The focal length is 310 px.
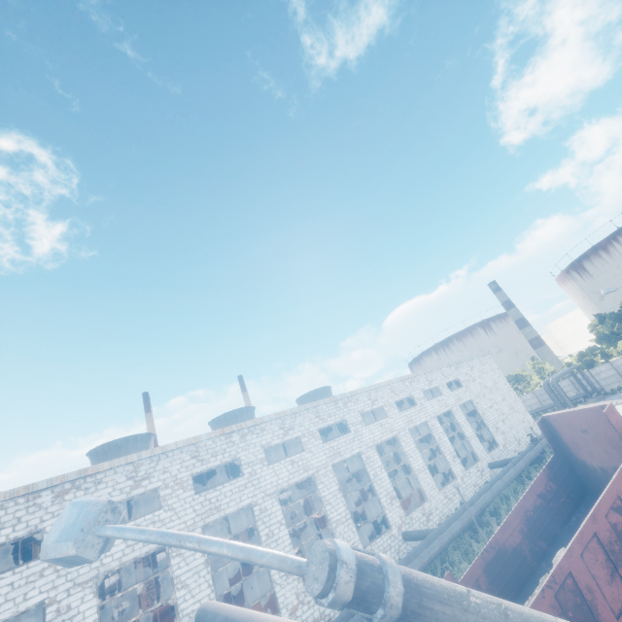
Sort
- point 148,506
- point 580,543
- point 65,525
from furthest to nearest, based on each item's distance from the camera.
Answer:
point 148,506
point 580,543
point 65,525

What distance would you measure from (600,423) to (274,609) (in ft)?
64.1

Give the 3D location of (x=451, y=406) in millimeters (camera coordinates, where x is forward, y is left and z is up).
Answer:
(32000, -14450, -9850)

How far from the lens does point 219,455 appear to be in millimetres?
18312

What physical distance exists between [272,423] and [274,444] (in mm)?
1373

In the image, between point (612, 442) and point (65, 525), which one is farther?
point (612, 442)

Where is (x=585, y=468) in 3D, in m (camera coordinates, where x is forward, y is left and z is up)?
(10.23, -9.04, -5.20)

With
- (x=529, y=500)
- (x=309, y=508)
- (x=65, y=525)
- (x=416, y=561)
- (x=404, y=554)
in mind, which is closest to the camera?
(x=65, y=525)

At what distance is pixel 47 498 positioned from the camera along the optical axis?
45.2 feet

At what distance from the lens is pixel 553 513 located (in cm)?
1018

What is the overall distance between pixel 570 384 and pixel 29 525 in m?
64.5

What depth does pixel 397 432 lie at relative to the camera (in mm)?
26266

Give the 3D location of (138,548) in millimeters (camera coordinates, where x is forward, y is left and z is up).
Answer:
(14367, 7969, -10977)

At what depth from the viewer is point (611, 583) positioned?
23.4ft

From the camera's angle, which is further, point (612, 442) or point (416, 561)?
point (416, 561)

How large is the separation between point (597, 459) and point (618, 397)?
144 feet

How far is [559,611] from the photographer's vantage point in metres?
6.92

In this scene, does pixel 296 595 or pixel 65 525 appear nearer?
pixel 65 525

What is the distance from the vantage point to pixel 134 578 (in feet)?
87.3

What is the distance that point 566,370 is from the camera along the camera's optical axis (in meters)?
41.6

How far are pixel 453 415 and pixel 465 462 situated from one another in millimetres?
9100

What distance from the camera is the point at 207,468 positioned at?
17609 mm

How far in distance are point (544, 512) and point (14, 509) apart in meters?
20.5
